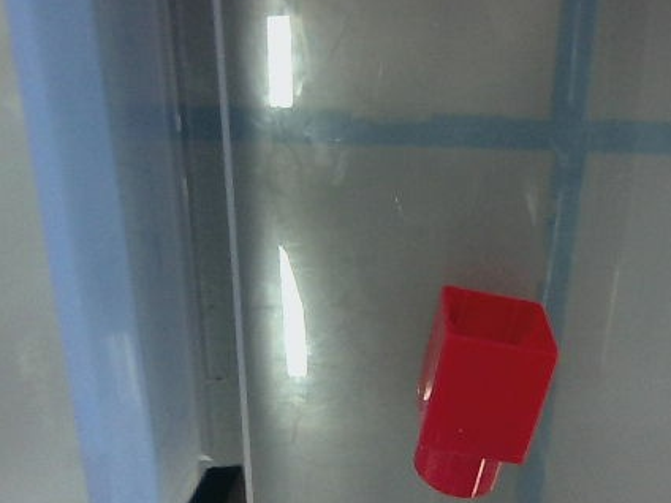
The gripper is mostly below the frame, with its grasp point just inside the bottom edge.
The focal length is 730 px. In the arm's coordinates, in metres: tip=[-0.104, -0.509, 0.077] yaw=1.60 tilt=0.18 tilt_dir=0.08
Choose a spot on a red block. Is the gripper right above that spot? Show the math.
Red block: at (486, 388)
Going straight down, the gripper lands at: (453, 391)
Gap right in the picture: about 0.009 m
Gap up in the picture: about 0.001 m
Picture right, in the arm's axes = (cos(yaw), sin(yaw)) = (cos(1.60), sin(1.60)) = (-0.029, 1.000)
Picture up, in the arm's axes = (-sin(yaw), cos(yaw)) = (-1.000, -0.029)
Move = gap right * picture right + gap up * picture up = 0.009 * (-0.029, 1.000) + 0.001 * (-1.000, -0.029) = (-0.001, 0.009) m
Target = tip + move = (-0.104, -0.509) + (-0.001, 0.009) = (-0.105, -0.500) m
Length of the move = sqrt((-0.001)^2 + 0.009^2) = 0.009 m
Lined up (within 0.02 m)? 0.009 < 0.02, so yes
